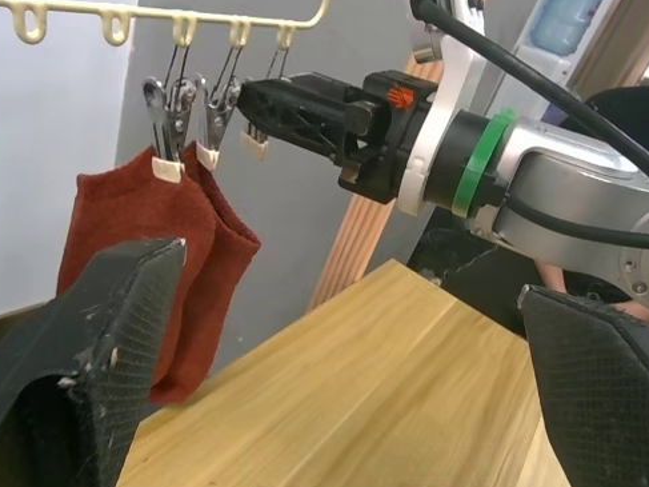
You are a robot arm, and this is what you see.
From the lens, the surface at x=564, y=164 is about 22 cm away.
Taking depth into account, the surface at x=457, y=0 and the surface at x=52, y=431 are 21 cm apart.
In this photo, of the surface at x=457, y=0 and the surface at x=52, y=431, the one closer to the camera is the surface at x=52, y=431.
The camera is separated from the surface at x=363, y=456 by 45 cm.
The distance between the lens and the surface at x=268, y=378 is 50 cm.
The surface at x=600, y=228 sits 22 cm from the camera.
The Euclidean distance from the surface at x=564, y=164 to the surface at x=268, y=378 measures 36 cm.
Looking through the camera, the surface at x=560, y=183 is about 23 cm away.
